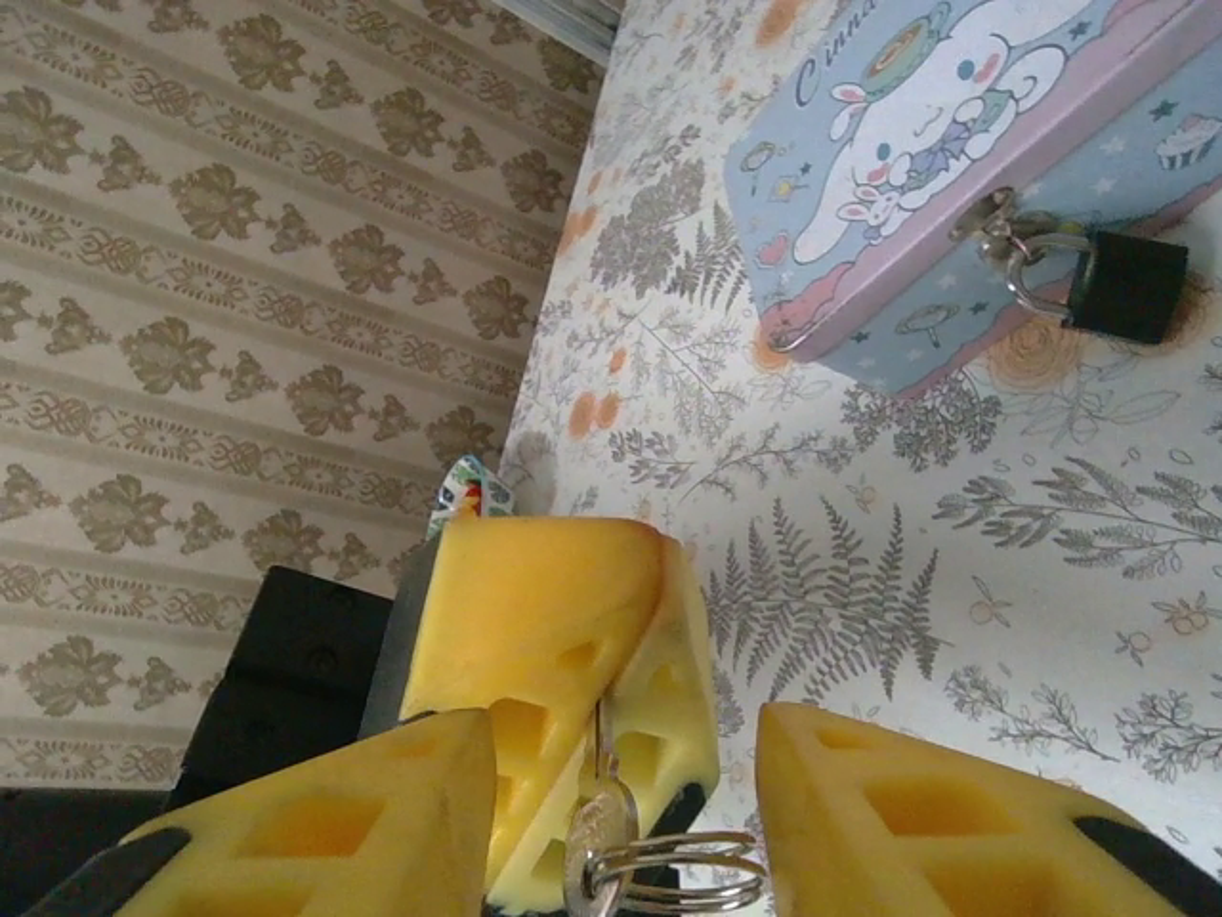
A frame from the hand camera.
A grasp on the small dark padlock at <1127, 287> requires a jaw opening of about 3.1 centimeters.
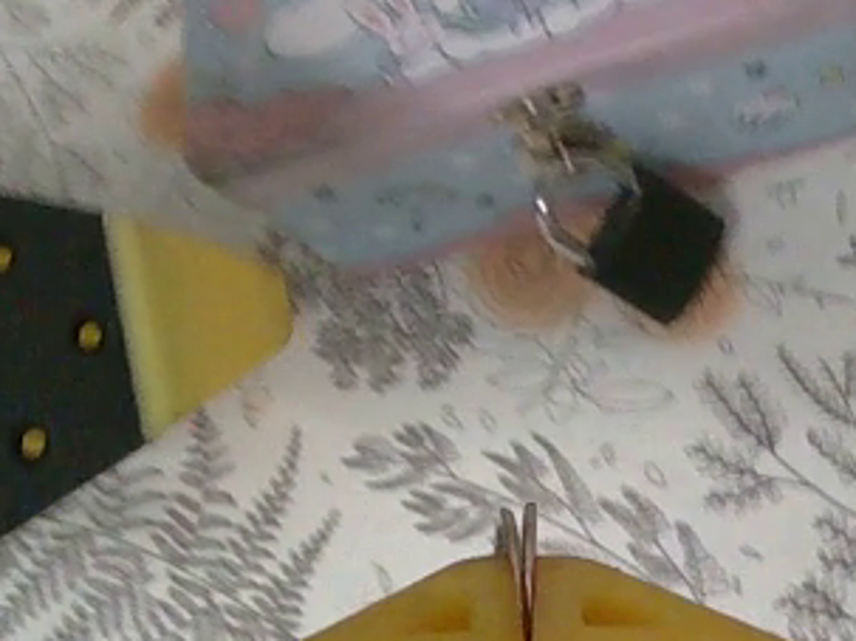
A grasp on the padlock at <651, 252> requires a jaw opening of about 3.1 centimeters.
